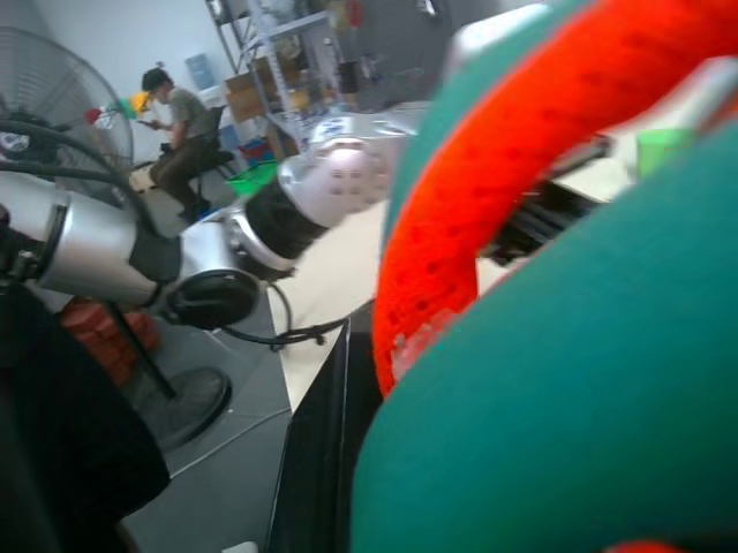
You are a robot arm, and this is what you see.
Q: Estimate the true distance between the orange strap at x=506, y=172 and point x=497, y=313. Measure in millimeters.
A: 26 mm
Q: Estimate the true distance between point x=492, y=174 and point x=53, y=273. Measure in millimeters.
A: 295 mm
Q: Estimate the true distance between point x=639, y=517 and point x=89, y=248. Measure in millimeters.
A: 311 mm
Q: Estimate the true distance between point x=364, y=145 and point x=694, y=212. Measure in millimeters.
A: 249 mm
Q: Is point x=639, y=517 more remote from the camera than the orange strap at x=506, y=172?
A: No
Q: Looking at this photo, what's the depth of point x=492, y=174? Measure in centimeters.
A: 7 cm
